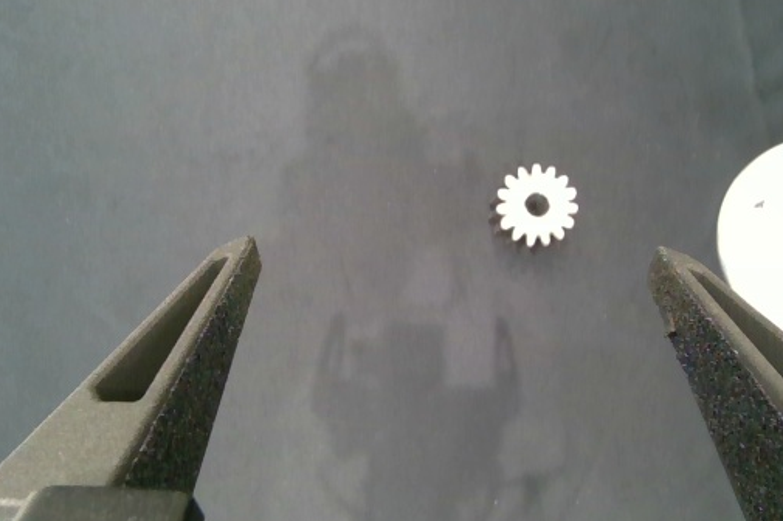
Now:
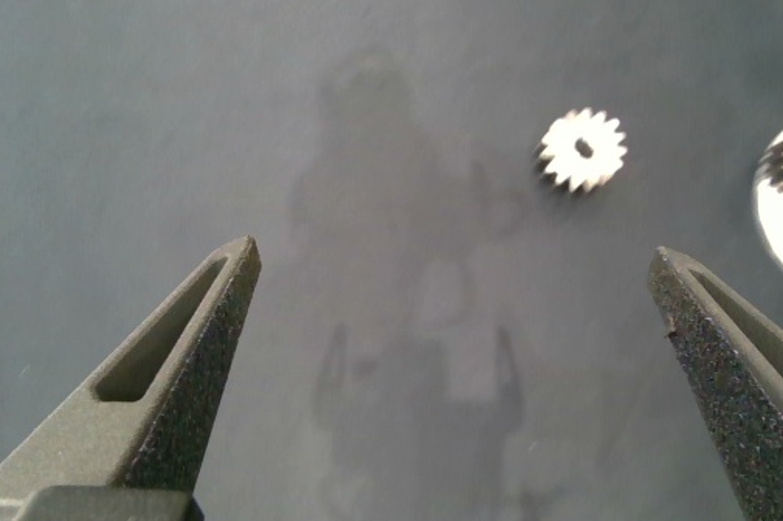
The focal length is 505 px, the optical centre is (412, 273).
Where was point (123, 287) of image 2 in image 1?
[74, 360]
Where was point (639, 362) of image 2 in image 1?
[600, 413]
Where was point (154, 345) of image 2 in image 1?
on the gripper
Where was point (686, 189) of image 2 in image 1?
[644, 236]
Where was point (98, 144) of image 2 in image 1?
[41, 213]
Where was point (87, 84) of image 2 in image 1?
[26, 149]
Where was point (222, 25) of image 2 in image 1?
[163, 82]
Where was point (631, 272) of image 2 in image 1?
[591, 322]
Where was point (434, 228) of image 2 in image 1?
[389, 286]
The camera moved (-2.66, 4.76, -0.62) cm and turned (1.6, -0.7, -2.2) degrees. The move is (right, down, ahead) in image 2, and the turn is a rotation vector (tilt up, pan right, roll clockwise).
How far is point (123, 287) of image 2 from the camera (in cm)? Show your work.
Match in image 1: (74, 360)
Lens distortion: small
With the camera's turn undone = (74, 360) rotated by (-1.6, 0.7, 2.2) degrees = (78, 361)
Parallax in y = 361 - 287 = 74 px
Pixels from centre = 361 - 273 = 88 px
Depth = (focal length * move down - pixels from centre * move ahead) / parallax = (505 * 4.76 - 88 * (-0.62)) / 74 = (2403.8 - (-54.56)) / 74 = 2458.36 / 74 = 33.2 cm
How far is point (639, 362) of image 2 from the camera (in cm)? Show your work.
Match in image 1: (600, 413)
Lens distortion: small
With the camera's turn undone = (600, 413) rotated by (-1.6, 0.7, 2.2) degrees = (603, 436)
Parallax in y = 436 - 362 = 74 px
Pixels from centre = 436 - 273 = 163 px
Depth = (focal length * move down - pixels from centre * move ahead) / parallax = (505 * 4.76 - 163 * (-0.62)) / 74 = (2403.8 - (-101.06)) / 74 = 2504.86 / 74 = 33.8 cm
